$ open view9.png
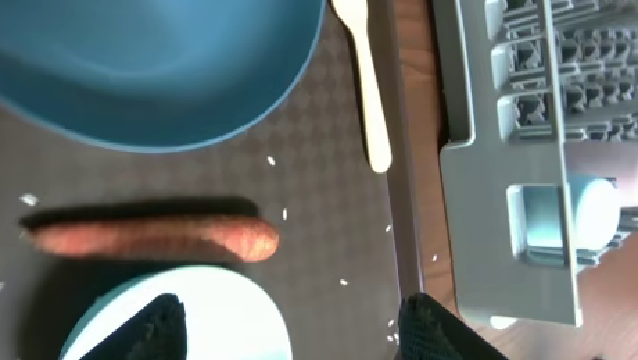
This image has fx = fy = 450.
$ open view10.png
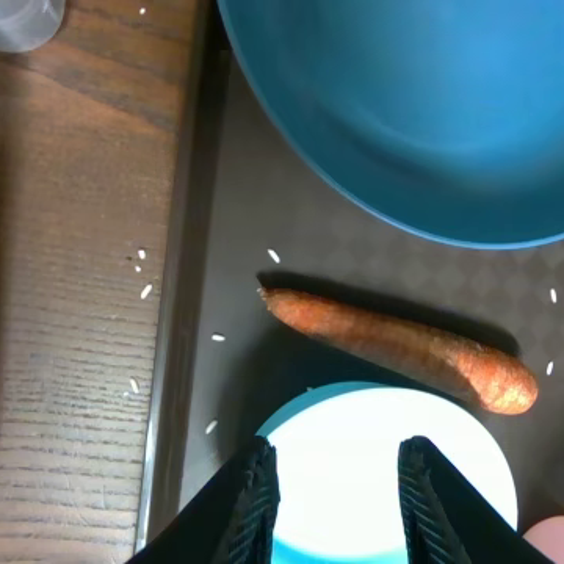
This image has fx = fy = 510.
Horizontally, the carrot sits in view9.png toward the left.
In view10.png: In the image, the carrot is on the right.
